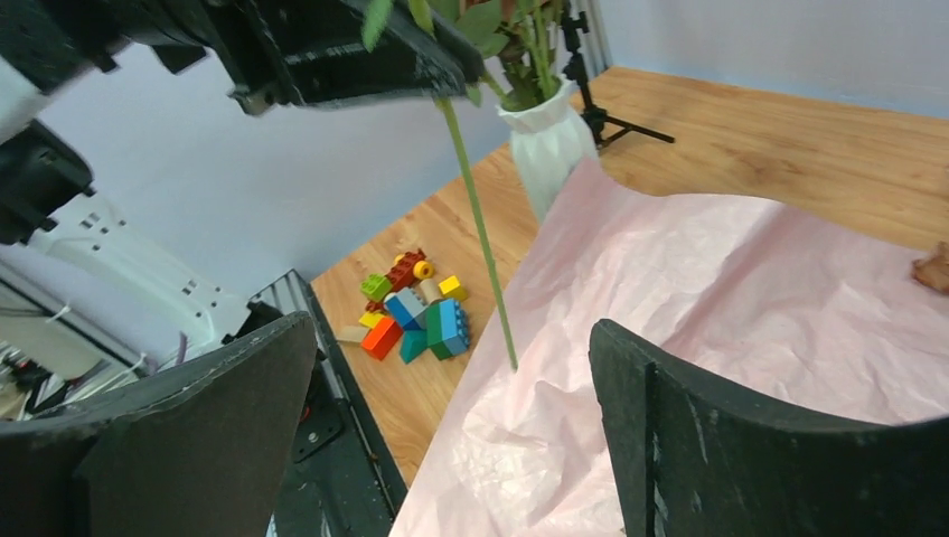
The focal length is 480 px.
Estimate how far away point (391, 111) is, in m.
0.825
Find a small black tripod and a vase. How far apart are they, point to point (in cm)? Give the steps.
Small black tripod: at (574, 22), depth: about 62.1 cm
Vase: at (552, 137), depth: about 43.1 cm
Offset in the image plane: about 21.0 cm
Depth offset = 62.1 - 43.1 = 19.0 cm
Distance = sqrt(offset in the image plane^2 + depth offset^2) = sqrt(21.0^2 + 19.0^2) = 28.3 cm
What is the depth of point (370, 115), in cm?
81.2
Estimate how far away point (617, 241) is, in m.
0.452
